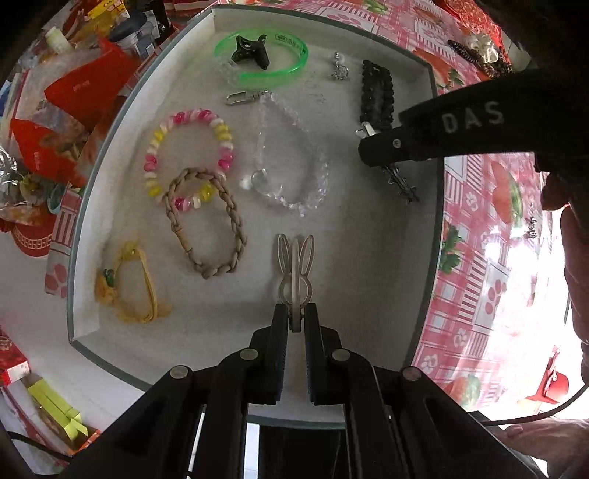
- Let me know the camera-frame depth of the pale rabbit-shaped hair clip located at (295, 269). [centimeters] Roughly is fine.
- Roughly 13 centimeters.
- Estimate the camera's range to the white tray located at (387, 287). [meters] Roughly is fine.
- I'd estimate 0.14 meters.
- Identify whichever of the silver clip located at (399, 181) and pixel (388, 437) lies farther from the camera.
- That's the silver clip located at (399, 181).
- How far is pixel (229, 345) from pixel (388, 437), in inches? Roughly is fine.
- About 4 inches apart.
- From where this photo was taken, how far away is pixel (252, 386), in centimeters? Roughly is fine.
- Its depth is about 6 centimeters.
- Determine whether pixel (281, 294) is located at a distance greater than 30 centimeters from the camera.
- no
